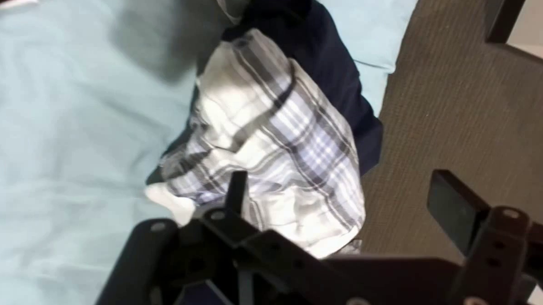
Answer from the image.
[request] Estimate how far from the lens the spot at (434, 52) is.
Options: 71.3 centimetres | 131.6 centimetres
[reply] 131.6 centimetres
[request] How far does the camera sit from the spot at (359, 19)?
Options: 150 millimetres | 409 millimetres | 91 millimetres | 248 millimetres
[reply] 409 millimetres
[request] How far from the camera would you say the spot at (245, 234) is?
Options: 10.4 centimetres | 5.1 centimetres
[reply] 10.4 centimetres
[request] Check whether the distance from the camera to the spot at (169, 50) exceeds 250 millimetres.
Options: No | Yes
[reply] Yes
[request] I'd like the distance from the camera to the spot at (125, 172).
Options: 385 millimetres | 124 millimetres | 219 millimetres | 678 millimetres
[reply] 385 millimetres
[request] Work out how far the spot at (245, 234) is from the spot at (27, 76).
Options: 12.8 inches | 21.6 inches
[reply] 12.8 inches
